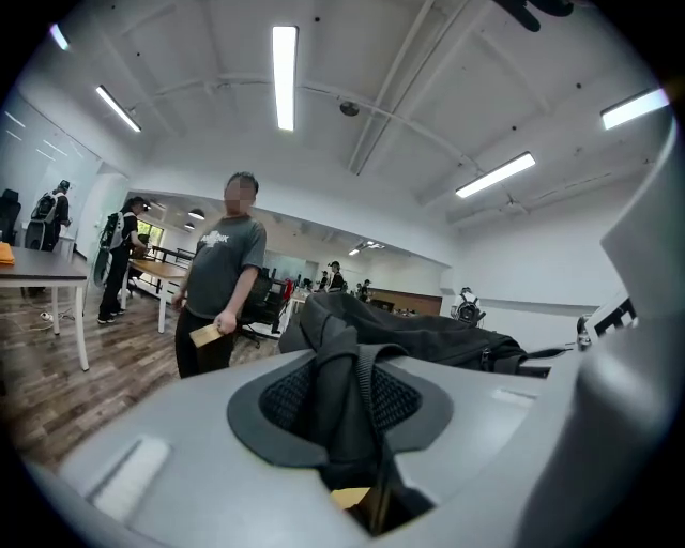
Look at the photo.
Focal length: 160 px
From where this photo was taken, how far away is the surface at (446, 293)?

373 cm

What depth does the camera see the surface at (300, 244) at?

518 cm

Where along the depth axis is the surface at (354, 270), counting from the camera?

557 cm

